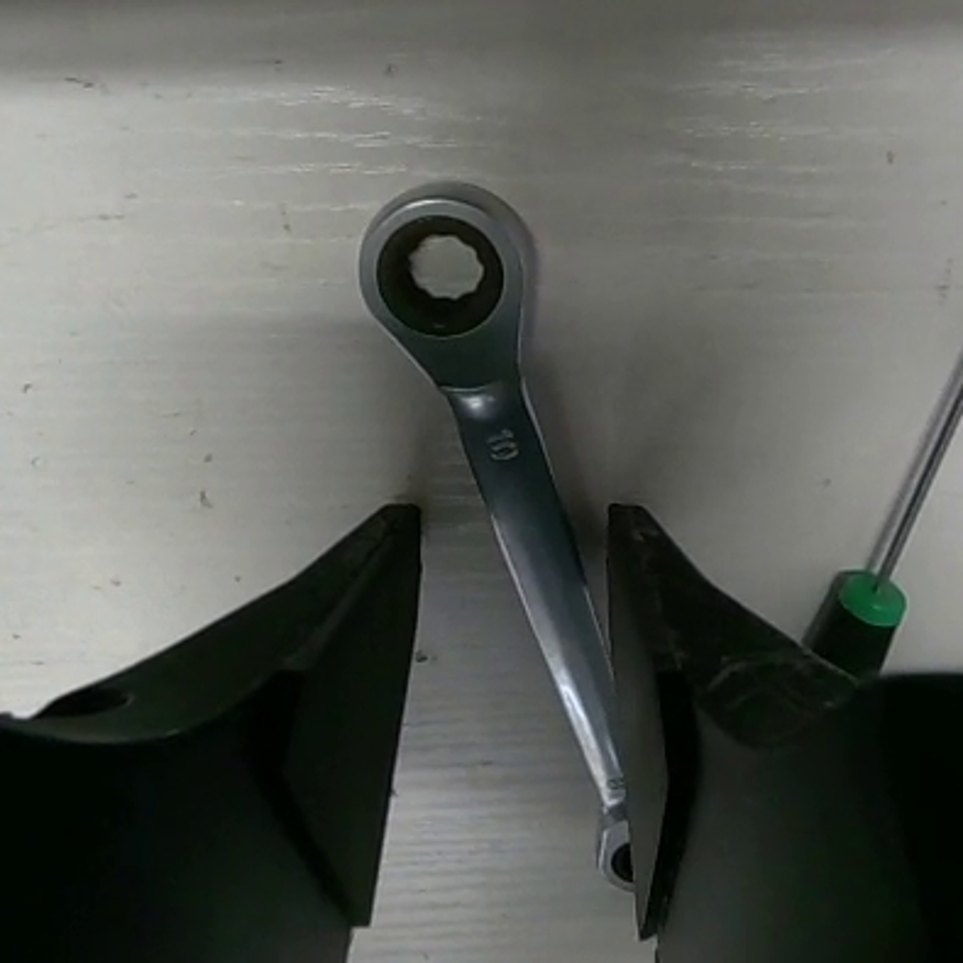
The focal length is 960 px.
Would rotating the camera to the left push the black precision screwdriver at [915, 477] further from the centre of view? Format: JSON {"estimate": "yes"}
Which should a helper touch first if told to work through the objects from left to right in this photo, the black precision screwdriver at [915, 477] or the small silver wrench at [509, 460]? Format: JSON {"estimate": "the small silver wrench"}
